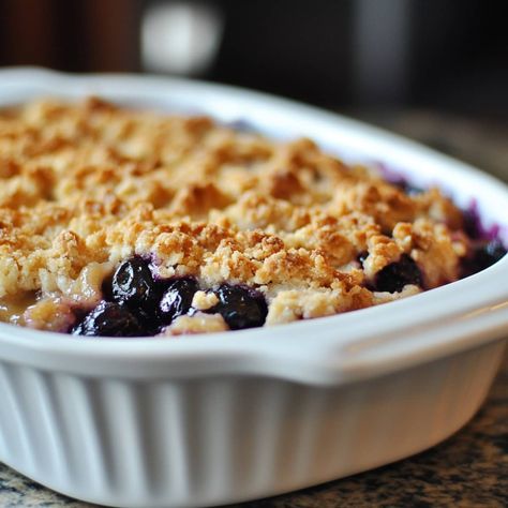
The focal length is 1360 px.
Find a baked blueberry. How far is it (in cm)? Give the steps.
Location: (108, 322)
Edge pixels: (74, 327), (138, 322)
Size in pixels = √((138 − 74)² + (327 − 322)²) = 64 px
Physical size ≈ 1.4 cm
Distance from the camera = focal length × physical size ÷ size in pixels = 1360 × 1.4 ÷ 64 = 29.7 cm
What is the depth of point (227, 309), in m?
0.294
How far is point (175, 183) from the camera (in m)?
0.357
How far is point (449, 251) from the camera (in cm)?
33.8
